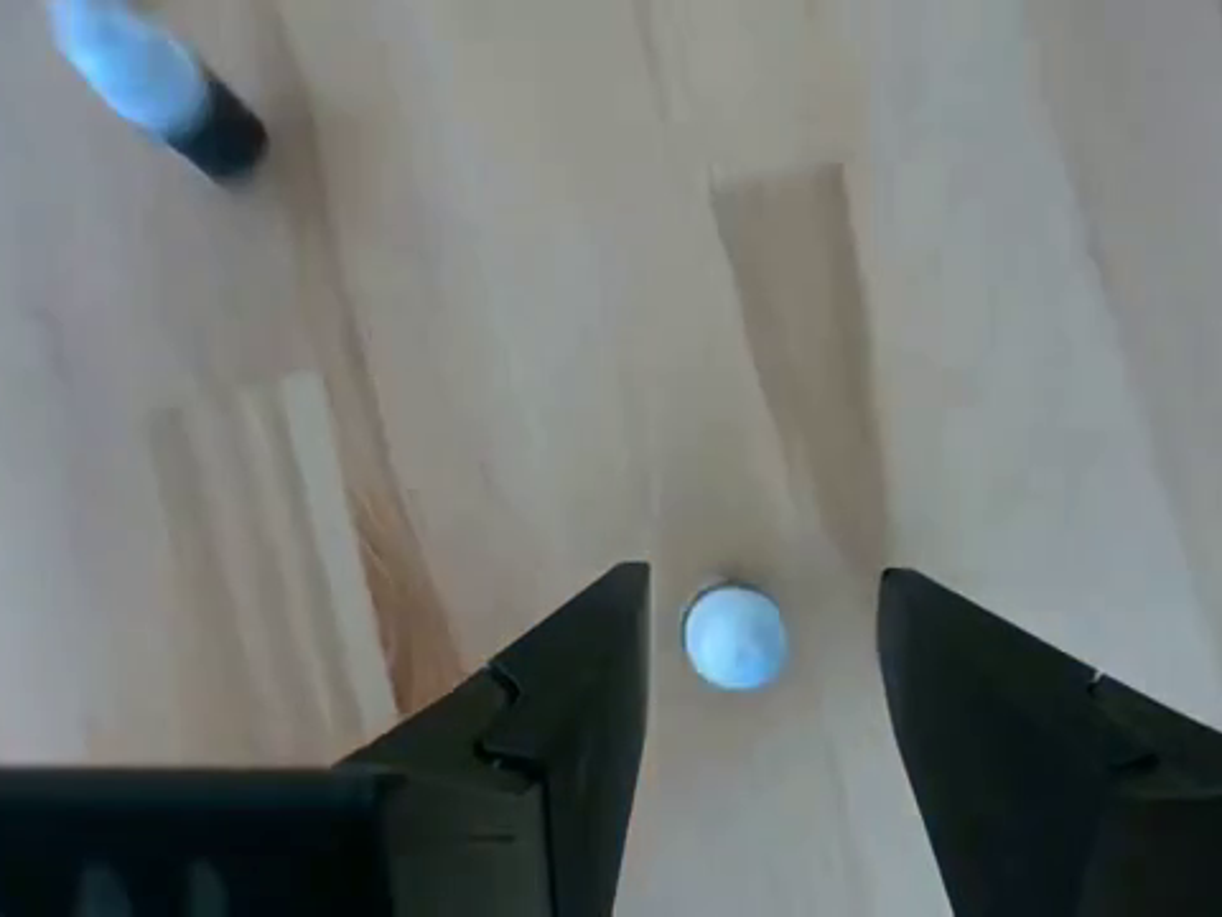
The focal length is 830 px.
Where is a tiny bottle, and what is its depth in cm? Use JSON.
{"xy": [141, 67], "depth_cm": 15.3}
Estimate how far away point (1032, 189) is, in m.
0.198
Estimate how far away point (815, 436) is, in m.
0.191
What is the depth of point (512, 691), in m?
0.069
